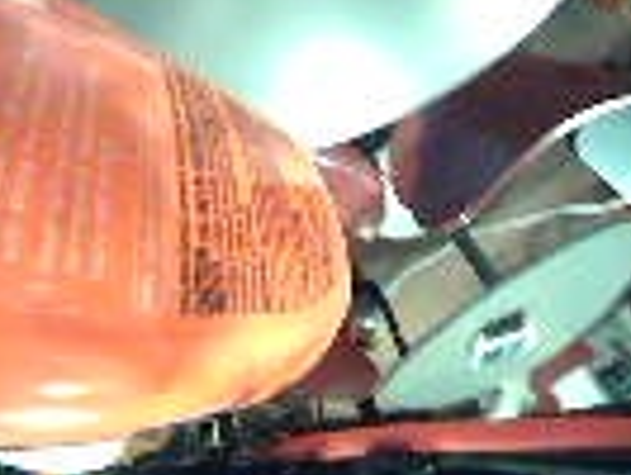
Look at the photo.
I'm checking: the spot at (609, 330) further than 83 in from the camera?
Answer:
yes
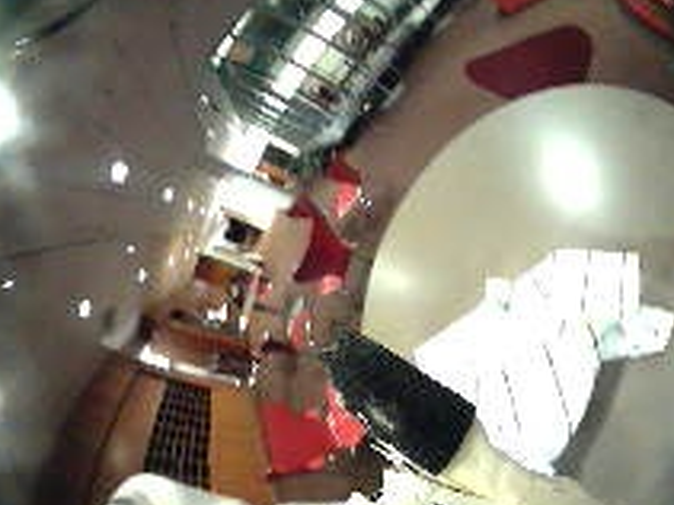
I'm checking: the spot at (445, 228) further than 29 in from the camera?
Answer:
no
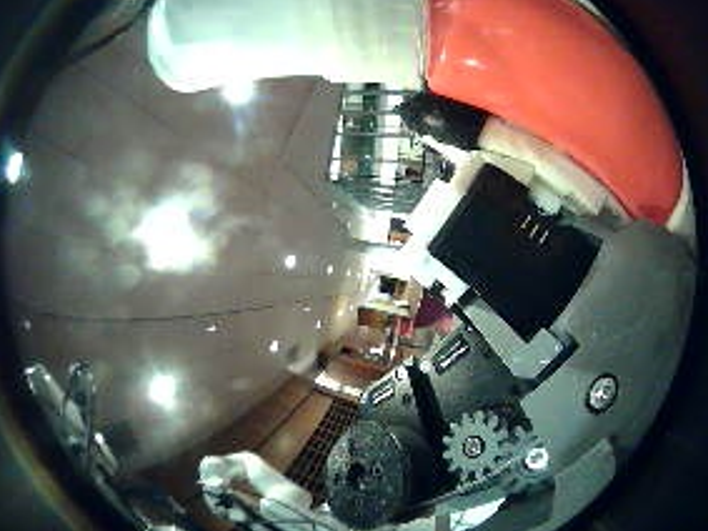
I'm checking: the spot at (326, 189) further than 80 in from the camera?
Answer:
yes
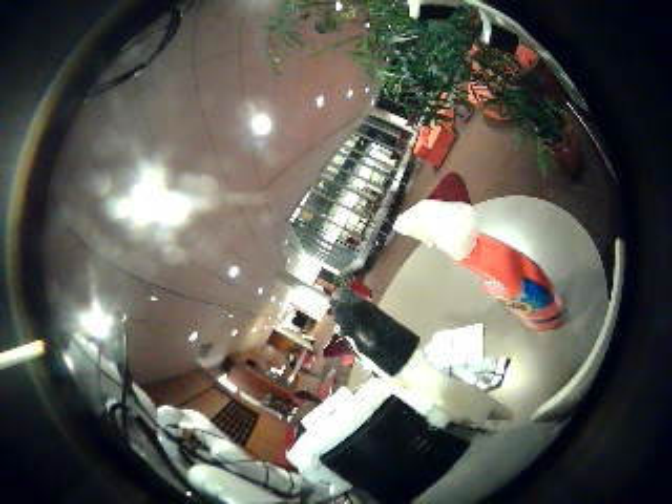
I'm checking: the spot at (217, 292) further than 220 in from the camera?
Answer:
no
